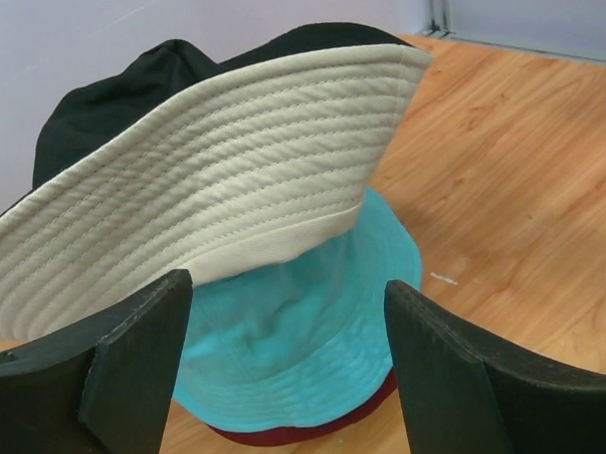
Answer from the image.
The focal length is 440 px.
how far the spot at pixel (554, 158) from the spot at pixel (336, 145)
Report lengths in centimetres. Straight line: 40.0cm.
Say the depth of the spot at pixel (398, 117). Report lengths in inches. About 6.9in.
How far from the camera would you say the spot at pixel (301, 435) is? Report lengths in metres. Close to 0.285m.
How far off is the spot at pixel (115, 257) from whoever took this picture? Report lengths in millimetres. The camera is 165mm from the spot at pixel (115, 257).
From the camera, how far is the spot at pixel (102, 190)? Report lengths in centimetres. It's about 14.8cm away.
